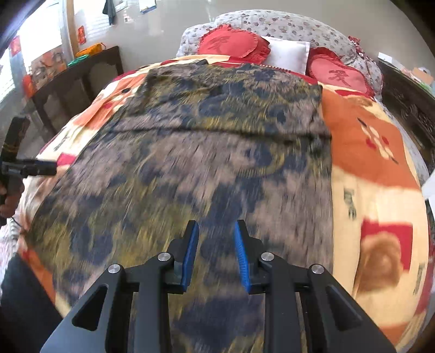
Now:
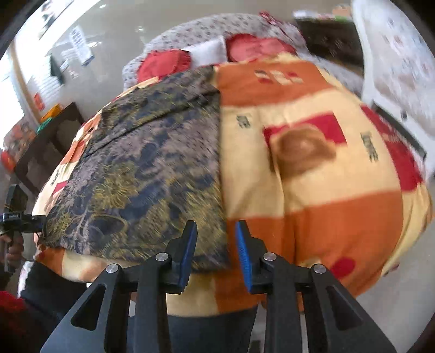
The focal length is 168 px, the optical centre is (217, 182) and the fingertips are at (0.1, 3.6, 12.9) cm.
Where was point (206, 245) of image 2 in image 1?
out of view
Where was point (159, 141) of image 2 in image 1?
[247, 194]
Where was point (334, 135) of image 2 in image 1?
[405, 258]
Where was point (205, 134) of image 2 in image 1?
[317, 217]
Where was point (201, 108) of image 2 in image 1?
[310, 157]
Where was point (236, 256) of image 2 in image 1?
out of view
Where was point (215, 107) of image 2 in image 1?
[328, 166]
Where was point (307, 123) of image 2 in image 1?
[393, 232]
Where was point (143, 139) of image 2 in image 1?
[216, 168]
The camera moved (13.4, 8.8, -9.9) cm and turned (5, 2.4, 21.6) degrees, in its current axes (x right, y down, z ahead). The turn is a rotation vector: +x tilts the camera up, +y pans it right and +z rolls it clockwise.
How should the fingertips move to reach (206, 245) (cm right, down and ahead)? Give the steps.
In image 1: out of view, so can't triangulate
Depth ~ 13.5 cm
Right of the camera ~ -0.9 cm
Down from the camera ~ 5.3 cm
From the fingertips = (right, down, depth) - fingertips = (-0.9, 5.3, 13.5) - (0.1, 3.6, 12.9) = (-1.0, 1.7, 0.6) cm
Would closing now pinch that exact spot? maybe
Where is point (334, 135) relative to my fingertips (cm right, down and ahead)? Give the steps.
In image 1: (405, 258)
Lens distortion: too large to triangulate
Depth ~ 21.3 cm
Right of the camera ~ 18.7 cm
Down from the camera ~ -7.5 cm
From the fingertips = (right, down, depth) - fingertips = (18.7, -7.5, 21.3) - (0.1, 3.6, 12.9) = (18.6, -11.1, 8.4) cm
Would closing now pinch that exact spot? no
